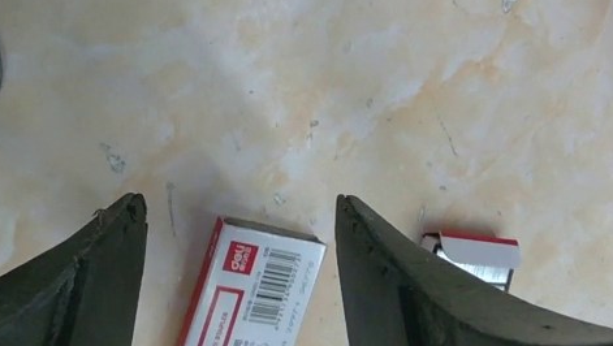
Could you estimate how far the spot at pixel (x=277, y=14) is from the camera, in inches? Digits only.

7.1

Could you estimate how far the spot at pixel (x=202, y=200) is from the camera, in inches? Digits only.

7.2

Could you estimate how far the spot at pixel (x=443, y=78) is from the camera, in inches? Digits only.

8.3

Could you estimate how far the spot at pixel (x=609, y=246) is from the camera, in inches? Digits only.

10.5

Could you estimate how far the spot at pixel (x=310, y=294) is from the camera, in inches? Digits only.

8.2

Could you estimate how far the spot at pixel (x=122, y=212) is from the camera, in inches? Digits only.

5.0

